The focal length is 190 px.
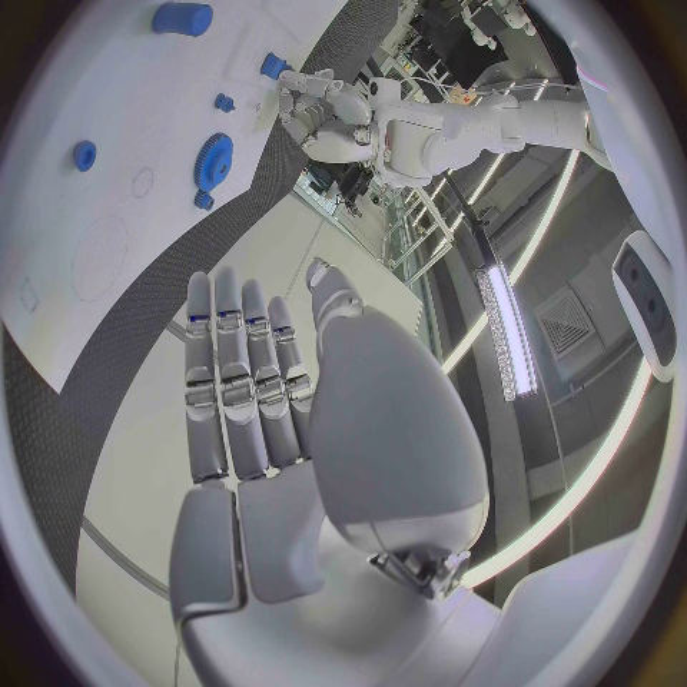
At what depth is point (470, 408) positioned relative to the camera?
1756mm

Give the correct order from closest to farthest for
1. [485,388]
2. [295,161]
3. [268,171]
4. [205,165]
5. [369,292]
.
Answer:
[205,165] → [268,171] → [295,161] → [369,292] → [485,388]

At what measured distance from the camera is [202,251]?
279 mm

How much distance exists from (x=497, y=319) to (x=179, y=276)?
2.702 feet

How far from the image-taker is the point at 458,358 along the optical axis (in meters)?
1.90

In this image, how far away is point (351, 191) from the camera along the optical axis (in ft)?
5.28

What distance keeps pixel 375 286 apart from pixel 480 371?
60.60 inches

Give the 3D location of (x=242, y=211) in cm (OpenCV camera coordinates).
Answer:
(-20.6, -23.0, 35.5)

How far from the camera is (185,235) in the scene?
8.07 inches

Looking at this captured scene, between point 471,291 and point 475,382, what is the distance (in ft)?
3.08

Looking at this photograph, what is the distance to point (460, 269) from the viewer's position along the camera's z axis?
2.25m

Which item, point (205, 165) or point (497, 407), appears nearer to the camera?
point (205, 165)

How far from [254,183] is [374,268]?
3.332 ft

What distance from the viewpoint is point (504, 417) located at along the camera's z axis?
1.40 metres

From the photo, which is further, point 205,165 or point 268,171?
point 268,171

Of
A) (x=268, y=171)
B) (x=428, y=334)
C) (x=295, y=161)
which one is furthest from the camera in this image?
(x=428, y=334)

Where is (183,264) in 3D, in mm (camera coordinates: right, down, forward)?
(-241, -99, 238)

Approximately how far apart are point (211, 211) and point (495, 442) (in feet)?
7.76

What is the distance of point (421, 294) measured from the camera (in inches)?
99.21

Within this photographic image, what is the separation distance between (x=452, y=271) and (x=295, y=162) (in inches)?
102.36

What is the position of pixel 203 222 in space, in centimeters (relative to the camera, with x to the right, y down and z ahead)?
(-20.6, -14.9, 23.6)

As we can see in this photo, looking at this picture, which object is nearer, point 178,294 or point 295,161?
point 178,294

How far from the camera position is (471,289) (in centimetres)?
207.1
